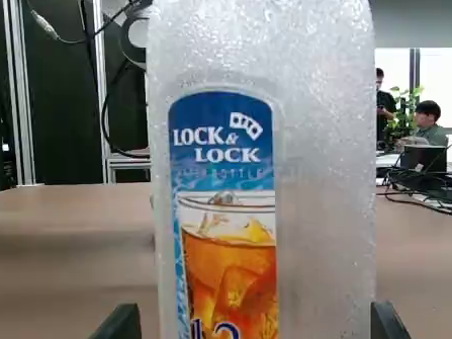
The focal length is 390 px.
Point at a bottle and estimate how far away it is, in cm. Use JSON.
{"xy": [260, 48], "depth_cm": 11.9}
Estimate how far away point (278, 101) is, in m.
0.12
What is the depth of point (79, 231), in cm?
67.6
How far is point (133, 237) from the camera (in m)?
0.63
